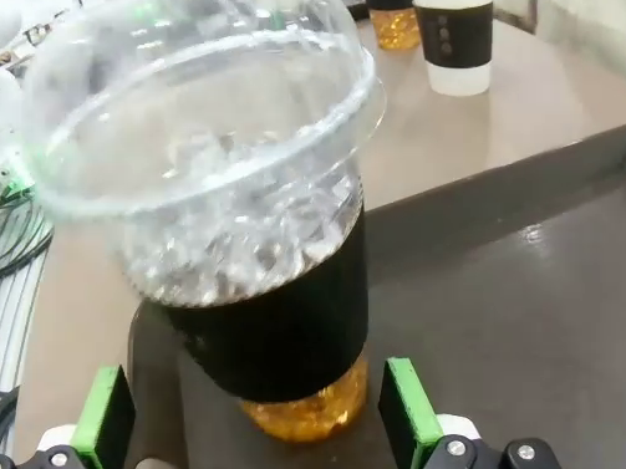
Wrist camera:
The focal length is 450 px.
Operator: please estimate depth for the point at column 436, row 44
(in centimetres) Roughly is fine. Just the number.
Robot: 38
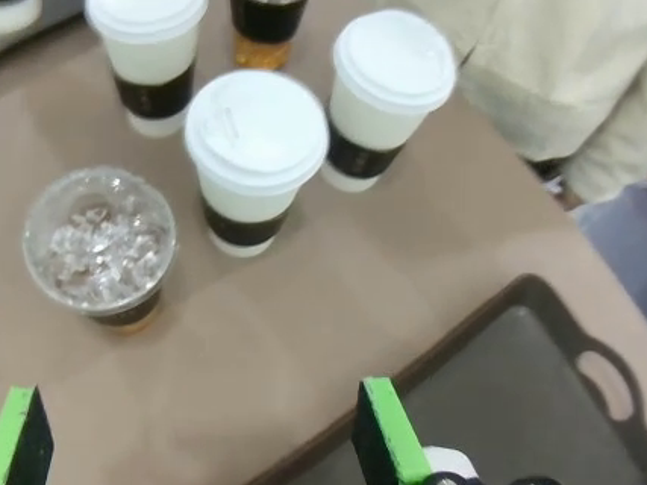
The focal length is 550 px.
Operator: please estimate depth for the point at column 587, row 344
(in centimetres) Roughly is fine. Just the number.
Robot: 48
